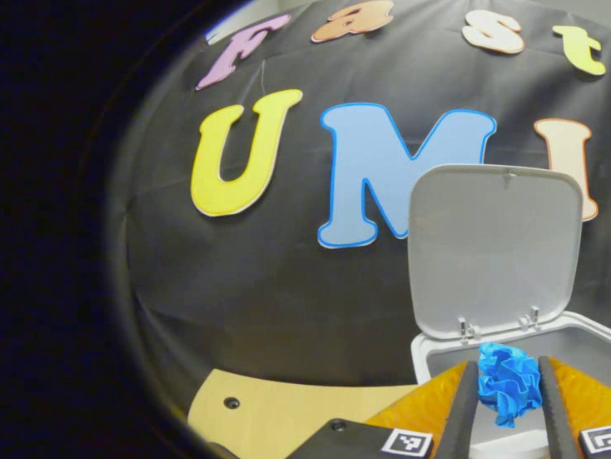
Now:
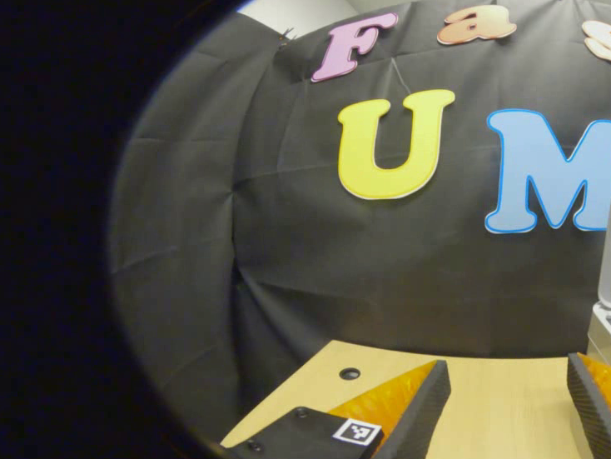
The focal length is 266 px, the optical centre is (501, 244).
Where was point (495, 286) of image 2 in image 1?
[338, 310]
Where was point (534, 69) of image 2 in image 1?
[394, 61]
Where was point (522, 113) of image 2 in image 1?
[361, 107]
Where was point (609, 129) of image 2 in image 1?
[467, 120]
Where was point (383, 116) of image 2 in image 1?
[235, 122]
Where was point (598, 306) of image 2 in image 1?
[422, 339]
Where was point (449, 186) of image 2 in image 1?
[286, 196]
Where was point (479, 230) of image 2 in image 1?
[314, 245]
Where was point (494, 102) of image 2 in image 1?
[341, 99]
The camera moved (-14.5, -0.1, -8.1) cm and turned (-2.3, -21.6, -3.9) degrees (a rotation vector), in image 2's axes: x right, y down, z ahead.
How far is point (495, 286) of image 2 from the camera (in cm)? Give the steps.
Same point in image 1: (338, 310)
Lens distortion: too large to triangulate
Depth by eye ≈ 67.6 cm
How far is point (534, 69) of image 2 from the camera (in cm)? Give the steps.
Same point in image 1: (394, 61)
Lens distortion: too large to triangulate
Depth by eye ≈ 62.6 cm
